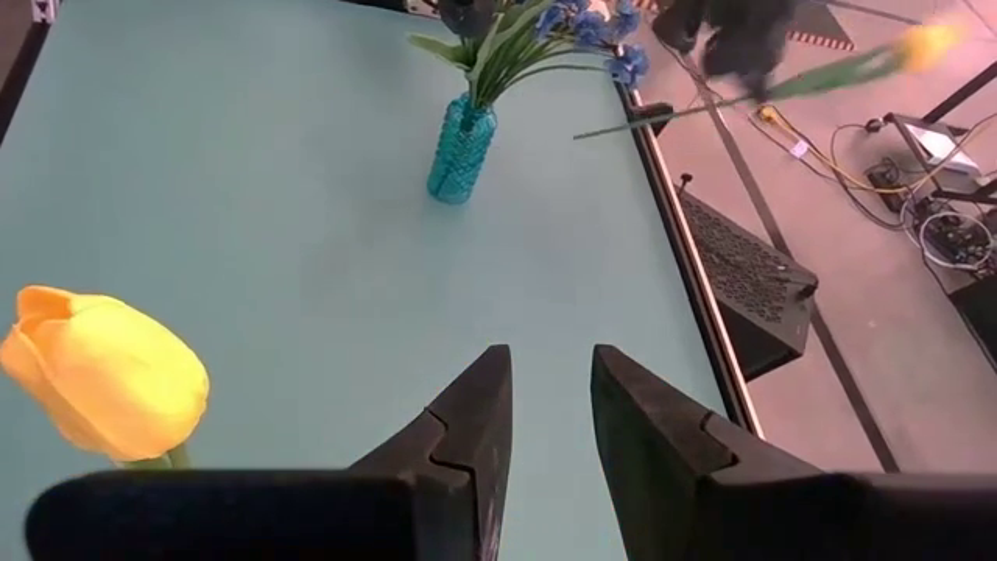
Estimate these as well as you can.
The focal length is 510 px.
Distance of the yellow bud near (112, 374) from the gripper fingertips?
0.096 meters
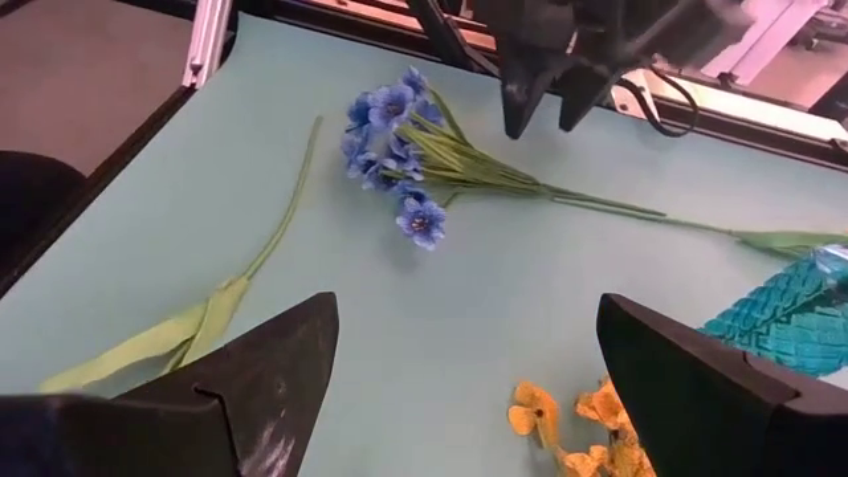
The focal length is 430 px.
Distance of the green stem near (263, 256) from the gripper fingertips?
0.210 meters
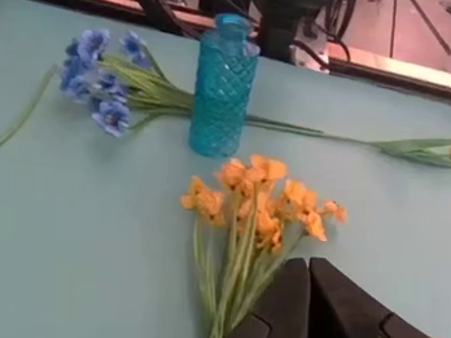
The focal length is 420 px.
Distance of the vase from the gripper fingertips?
0.307 meters
